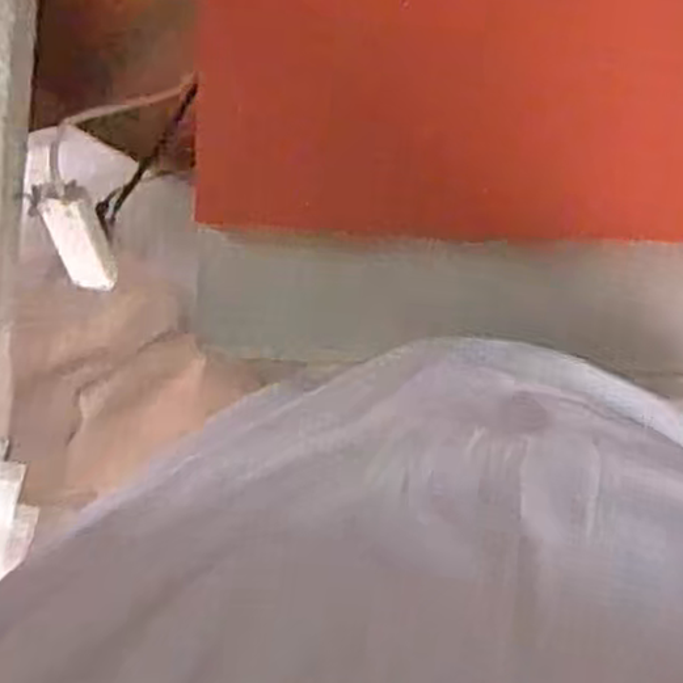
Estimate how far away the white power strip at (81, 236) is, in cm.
83.8
